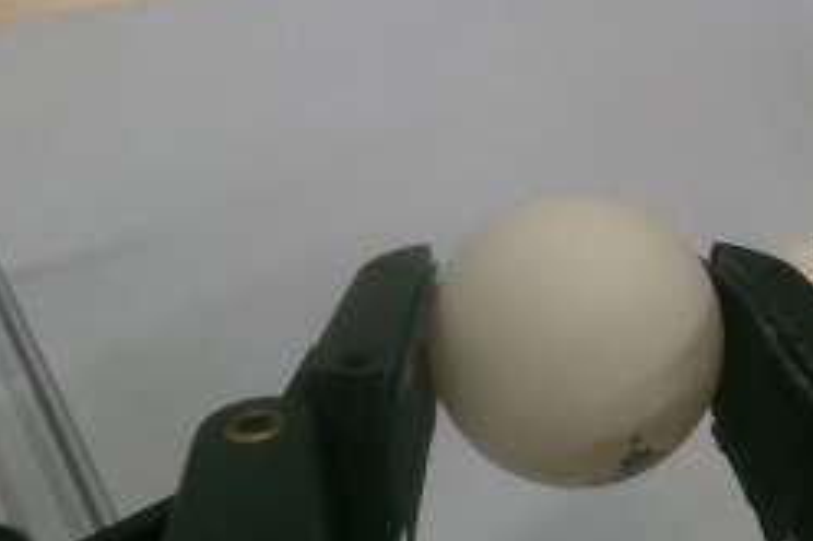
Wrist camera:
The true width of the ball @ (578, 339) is 3.2 centimeters.
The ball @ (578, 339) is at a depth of 6.8 centimeters.
